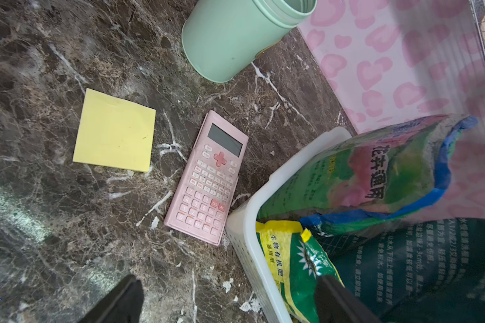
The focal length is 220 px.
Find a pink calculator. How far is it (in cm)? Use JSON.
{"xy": [206, 177], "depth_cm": 29.5}
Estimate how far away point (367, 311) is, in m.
0.073
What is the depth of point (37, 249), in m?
0.202
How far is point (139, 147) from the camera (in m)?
0.261
